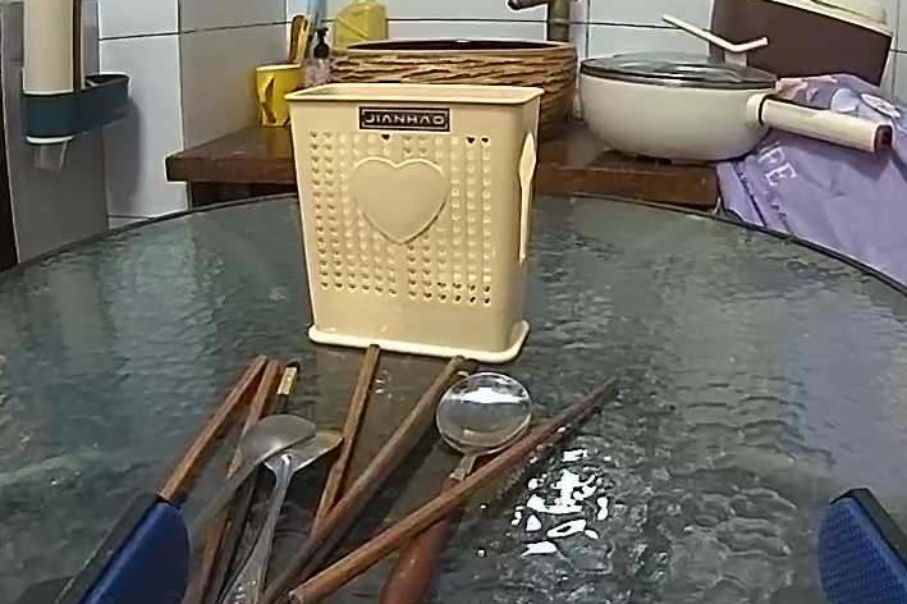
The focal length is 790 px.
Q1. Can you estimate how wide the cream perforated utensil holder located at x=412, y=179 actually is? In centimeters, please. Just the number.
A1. 13.5

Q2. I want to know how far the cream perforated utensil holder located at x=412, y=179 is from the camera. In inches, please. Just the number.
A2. 17.3

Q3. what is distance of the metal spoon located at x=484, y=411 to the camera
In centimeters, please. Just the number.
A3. 38.3

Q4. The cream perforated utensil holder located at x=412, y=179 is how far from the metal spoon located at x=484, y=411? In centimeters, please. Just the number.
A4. 13.8

